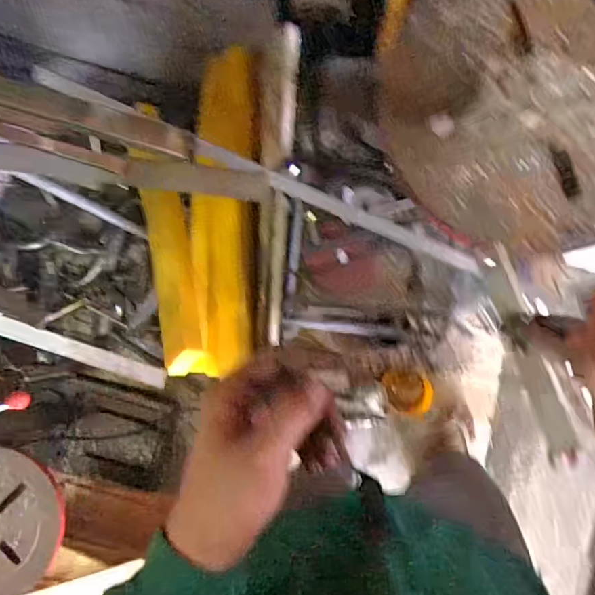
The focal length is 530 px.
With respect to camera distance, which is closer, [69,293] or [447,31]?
[447,31]

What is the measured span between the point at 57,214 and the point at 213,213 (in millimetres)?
618

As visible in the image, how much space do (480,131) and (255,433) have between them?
0.931ft

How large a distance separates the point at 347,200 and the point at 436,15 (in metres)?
0.39

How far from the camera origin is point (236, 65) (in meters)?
1.02

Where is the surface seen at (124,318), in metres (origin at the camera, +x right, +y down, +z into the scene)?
(-0.451, 0.055, 1.378)

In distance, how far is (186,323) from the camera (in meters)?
1.00

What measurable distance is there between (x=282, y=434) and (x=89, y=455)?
1.23m

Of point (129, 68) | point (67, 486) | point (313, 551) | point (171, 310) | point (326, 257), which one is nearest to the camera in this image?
point (313, 551)

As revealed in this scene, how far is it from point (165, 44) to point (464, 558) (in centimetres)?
125.6

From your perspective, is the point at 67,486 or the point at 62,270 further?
the point at 62,270

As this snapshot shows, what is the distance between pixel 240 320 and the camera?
1002 millimetres

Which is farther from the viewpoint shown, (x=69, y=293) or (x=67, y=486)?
(x=69, y=293)

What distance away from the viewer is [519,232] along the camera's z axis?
1.359 feet

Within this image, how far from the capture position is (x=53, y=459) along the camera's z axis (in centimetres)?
128.4

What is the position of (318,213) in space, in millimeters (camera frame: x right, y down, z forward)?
(32, -127, 801)

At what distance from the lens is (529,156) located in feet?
1.35

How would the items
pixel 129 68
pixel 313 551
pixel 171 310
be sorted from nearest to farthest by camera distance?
pixel 313 551 → pixel 171 310 → pixel 129 68

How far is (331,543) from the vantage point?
0.38 metres

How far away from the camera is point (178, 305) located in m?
1.00

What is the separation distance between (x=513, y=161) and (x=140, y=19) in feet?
3.63

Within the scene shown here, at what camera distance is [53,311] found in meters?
1.36

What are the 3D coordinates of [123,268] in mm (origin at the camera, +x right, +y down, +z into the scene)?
(-445, -76, 1354)
